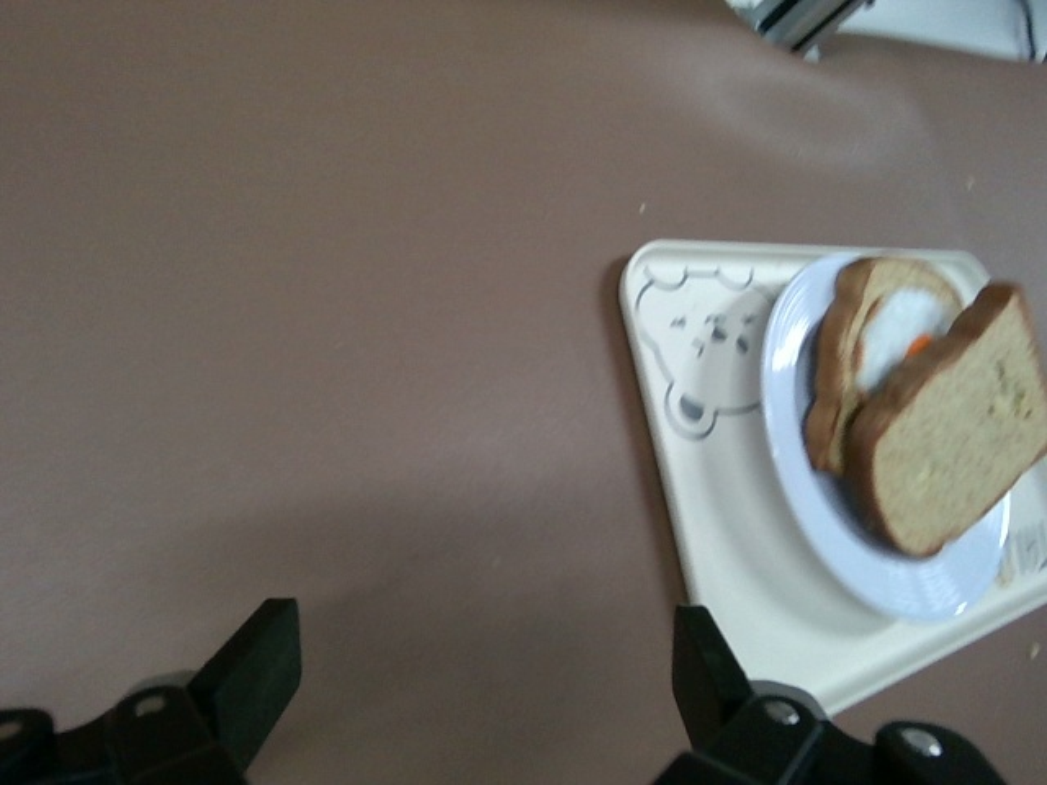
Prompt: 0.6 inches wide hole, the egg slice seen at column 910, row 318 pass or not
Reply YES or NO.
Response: NO

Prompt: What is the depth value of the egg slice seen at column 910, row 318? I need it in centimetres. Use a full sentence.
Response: From the lens, the egg slice seen at column 910, row 318 is about 37.9 centimetres away.

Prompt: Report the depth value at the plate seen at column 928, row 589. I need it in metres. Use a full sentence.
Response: Seen from the camera, the plate seen at column 928, row 589 lies at a depth of 0.376 metres.

